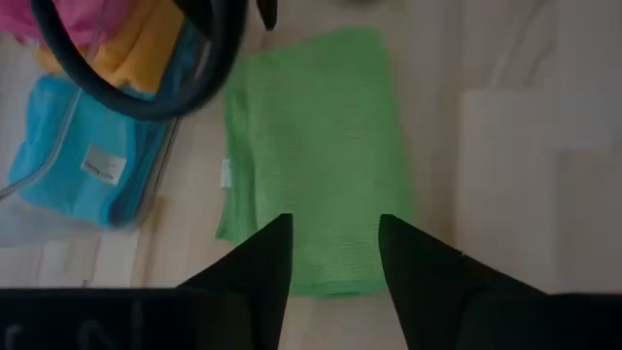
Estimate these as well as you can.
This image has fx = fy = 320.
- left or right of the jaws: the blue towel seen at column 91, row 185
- left
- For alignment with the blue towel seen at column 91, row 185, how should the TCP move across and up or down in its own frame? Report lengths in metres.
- left by 0.178 metres, down by 0.030 metres
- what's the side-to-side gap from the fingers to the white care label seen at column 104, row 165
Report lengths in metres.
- left by 0.168 metres
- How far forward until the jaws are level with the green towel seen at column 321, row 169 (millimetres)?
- roughly 81 millimetres
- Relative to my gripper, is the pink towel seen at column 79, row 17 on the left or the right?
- left
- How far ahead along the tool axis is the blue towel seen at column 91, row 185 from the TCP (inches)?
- roughly 4.8 inches
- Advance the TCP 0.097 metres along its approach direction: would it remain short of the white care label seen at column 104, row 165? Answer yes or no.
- yes
